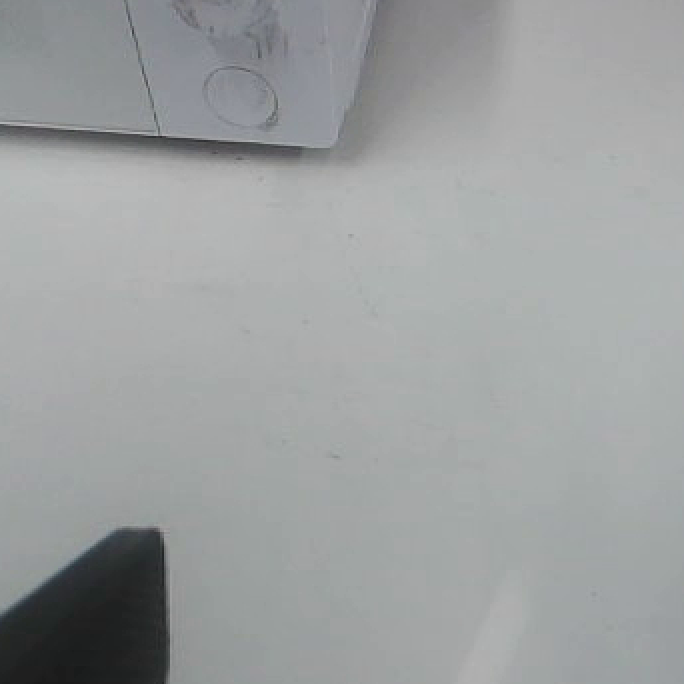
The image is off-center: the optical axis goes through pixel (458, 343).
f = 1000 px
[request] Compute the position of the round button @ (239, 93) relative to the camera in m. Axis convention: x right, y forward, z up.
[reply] (-0.109, 0.496, 0.122)
